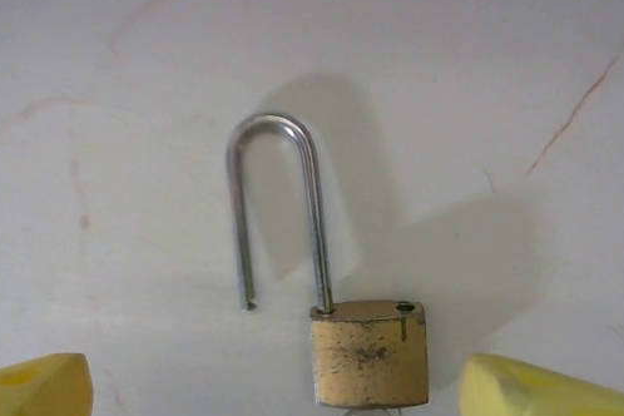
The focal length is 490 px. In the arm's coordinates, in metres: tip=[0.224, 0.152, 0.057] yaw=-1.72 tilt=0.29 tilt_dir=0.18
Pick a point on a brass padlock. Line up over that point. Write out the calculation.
Brass padlock: at (367, 343)
Where the gripper would land: (292, 291)
Gap right in the image ≈ 0.021 m
Gap up in the image ≈ -0.009 m
Image right, in the arm's axes = (cos(yaw), sin(yaw)) = (cos(-1.72), sin(-1.72)) = (-0.149, -0.989)
Image up, in the arm's axes = (-sin(yaw), cos(yaw)) = (0.989, -0.149)
Move = gap right × image right + gap up × image up = 0.021 × (-0.149, -0.989) + (-0.009) × (0.989, -0.149) = (-0.012, -0.019) m
Goal = tip + move = (0.224, 0.152) + (-0.012, -0.019) = (0.212, 0.133) m
Distance to move = √((-0.012)² + (-0.019)²) = 0.022 m
Already lined up (within 0.02 m)? 0.022 ≥ 0.02, so no
